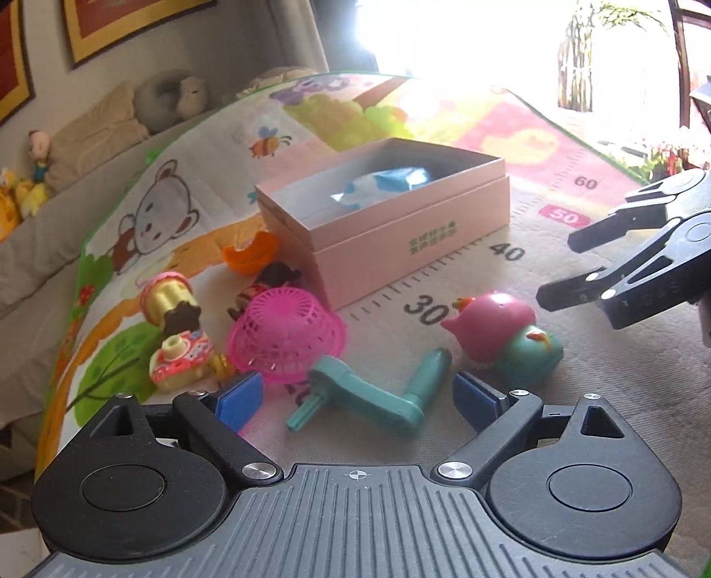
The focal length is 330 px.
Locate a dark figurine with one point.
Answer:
[266, 284]

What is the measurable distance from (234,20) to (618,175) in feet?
5.04

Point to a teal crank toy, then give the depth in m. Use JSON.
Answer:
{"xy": [368, 395], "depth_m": 0.161}

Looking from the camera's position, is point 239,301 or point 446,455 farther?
point 239,301

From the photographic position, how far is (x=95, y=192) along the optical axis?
918 millimetres

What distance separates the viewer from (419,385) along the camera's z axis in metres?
0.17

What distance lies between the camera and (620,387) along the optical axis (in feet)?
0.46

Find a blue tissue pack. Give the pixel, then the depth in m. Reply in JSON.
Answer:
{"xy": [381, 187], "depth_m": 0.335}

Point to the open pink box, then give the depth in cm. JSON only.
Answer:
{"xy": [400, 231], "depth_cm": 24.5}

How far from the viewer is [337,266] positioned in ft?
0.77

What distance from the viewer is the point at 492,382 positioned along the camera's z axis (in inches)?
6.71

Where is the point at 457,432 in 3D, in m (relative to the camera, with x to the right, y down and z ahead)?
(0.052, 0.071, 0.155)

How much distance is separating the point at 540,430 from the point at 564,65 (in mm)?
2077

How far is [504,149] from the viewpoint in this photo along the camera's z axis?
446mm

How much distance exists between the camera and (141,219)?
2.032 feet

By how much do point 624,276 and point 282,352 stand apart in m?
0.20

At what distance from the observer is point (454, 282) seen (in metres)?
0.25

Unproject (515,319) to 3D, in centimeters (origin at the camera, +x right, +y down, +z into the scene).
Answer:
(8.5, 1.4, 16.3)

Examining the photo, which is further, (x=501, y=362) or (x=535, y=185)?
(x=535, y=185)

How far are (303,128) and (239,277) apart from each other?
0.39 meters

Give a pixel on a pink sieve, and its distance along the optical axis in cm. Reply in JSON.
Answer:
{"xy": [286, 340], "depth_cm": 19.9}

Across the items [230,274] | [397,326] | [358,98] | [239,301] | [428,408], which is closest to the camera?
[428,408]
